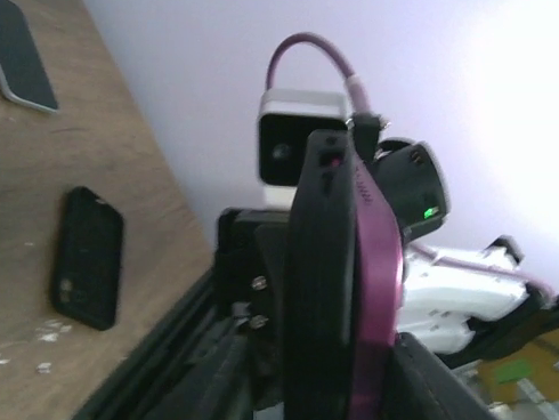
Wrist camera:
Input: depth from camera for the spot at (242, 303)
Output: It's roughly 245 mm from the lens.
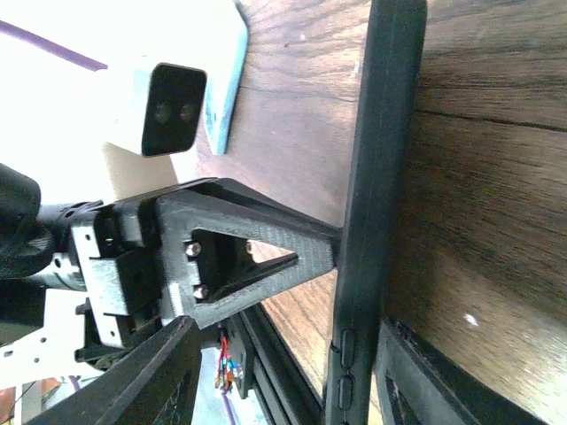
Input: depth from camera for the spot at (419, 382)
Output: It's roughly 67 mm from the lens.
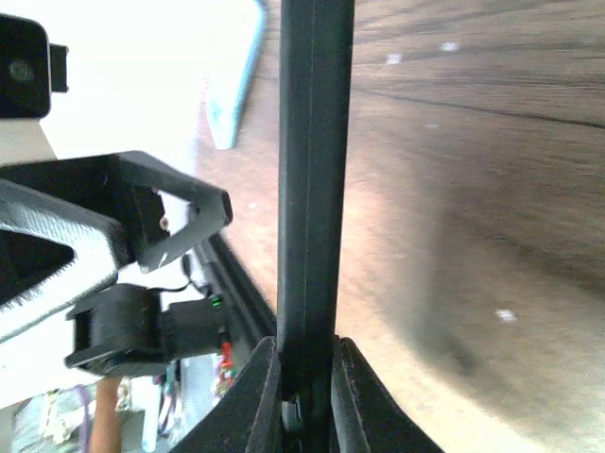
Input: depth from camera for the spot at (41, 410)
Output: It's roughly 1178 mm from the lens.
